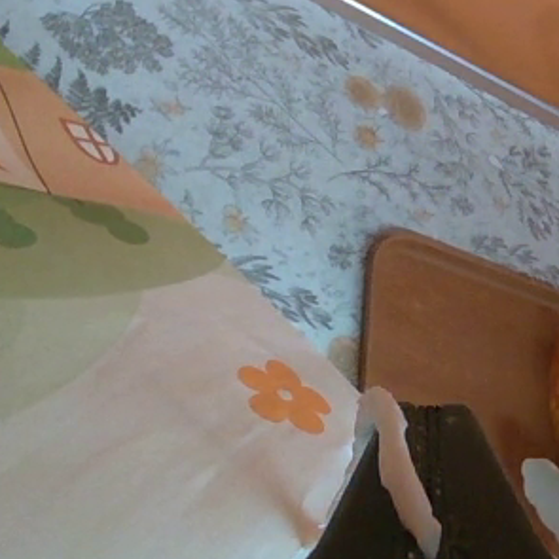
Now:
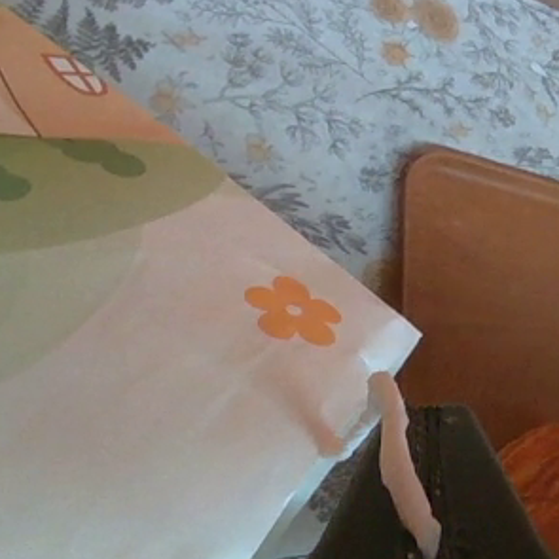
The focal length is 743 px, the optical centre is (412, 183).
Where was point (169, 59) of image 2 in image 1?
[155, 126]
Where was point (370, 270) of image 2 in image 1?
[335, 345]
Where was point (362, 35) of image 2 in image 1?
[337, 117]
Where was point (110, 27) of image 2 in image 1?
[101, 90]
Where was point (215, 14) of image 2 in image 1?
[200, 86]
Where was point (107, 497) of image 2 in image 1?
[110, 557]
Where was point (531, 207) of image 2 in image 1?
[486, 293]
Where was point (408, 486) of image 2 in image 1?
on the gripper
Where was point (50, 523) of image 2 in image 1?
out of view
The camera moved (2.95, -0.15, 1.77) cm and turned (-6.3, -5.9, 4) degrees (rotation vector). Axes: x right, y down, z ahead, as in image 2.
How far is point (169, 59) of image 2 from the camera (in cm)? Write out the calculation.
Same point in image 1: (155, 126)
Lens distortion: small
Without the rotation = (155, 126) rotated by (6.3, 5.9, -4) degrees = (229, 61)
Parallax in x = 229 − 169 = 60 px
Pixels from centre = 229 − 412 = -183 px
Depth = (focal length × move right − pixels from centre × move ahead) / parallax = (743 × 2.95 − (-183) × 1.77) / 60 = (2191.85 − (-323.91)) / 60 = 2515.76 / 60 = 41.9 cm
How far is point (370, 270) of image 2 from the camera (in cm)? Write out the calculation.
Same point in image 1: (335, 345)
Lens distortion: small
Without the rotation = (335, 345) rotated by (6.3, 5.9, -4) degrees = (421, 263)
Parallax in x = 421 − 370 = 51 px
Pixels from centre = 421 − 412 = 9 px
Depth = (focal length × move right − pixels from centre × move ahead) / parallax = (743 × 2.95 − 9 × 1.77) / 51 = (2191.85 − 15.93) / 51 = 2175.92 / 51 = 42.7 cm
